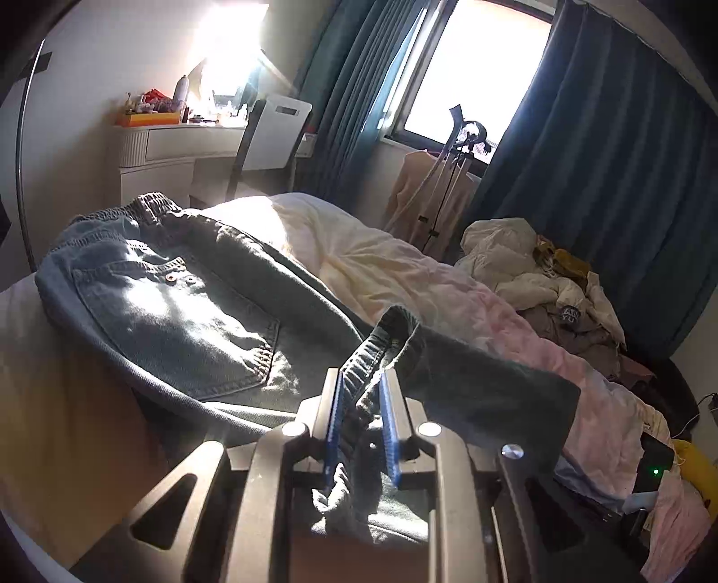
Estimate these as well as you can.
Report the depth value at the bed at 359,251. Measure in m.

0.474 m

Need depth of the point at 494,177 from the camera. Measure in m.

1.148 m

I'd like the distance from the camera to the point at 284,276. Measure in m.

0.270 m

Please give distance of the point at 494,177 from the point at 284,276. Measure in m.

1.315 m

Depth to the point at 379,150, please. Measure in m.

1.444 m

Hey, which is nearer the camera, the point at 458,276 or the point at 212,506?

the point at 212,506

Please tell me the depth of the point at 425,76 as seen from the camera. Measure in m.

1.209 m

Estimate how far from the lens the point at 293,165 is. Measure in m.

1.477 m

